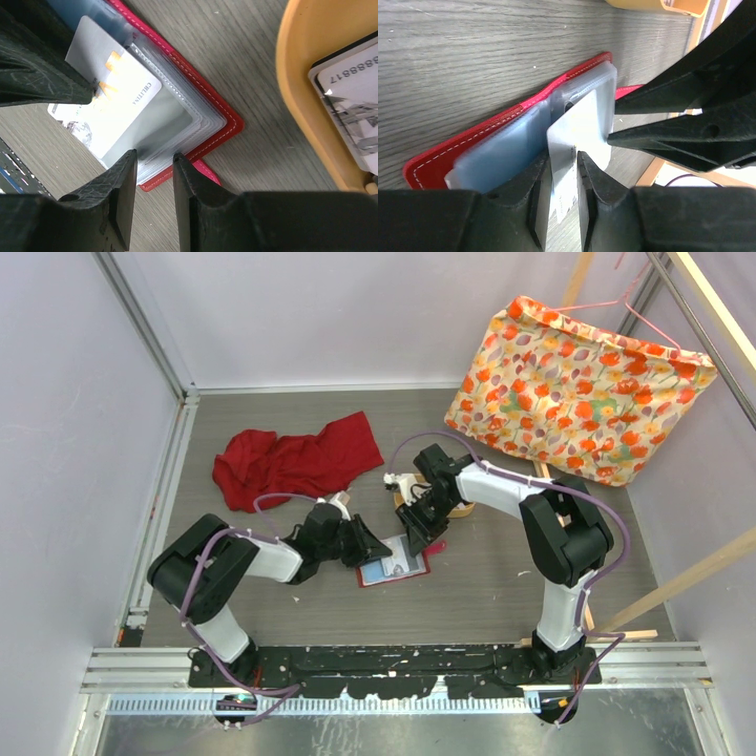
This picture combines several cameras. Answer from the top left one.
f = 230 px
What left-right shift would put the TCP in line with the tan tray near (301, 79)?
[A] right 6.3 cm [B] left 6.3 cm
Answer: [A] right 6.3 cm
